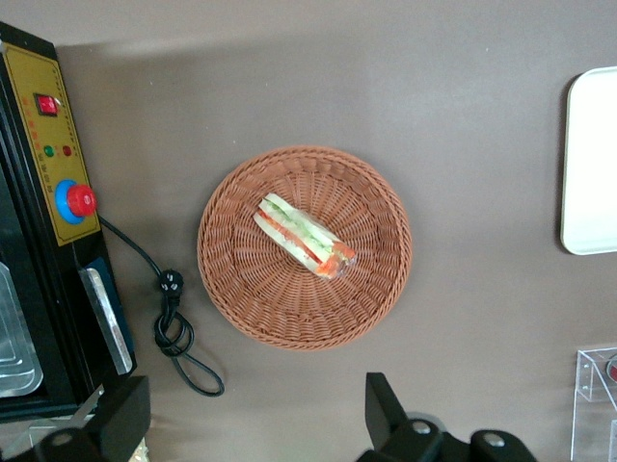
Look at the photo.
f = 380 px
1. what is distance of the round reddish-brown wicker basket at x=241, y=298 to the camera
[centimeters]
55.6 centimeters
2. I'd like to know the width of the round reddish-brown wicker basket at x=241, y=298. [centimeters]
29.6 centimeters
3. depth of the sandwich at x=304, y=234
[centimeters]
47.4 centimeters
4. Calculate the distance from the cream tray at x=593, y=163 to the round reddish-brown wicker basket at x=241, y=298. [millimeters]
555 millimeters
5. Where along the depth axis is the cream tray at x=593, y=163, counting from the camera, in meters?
0.545 meters
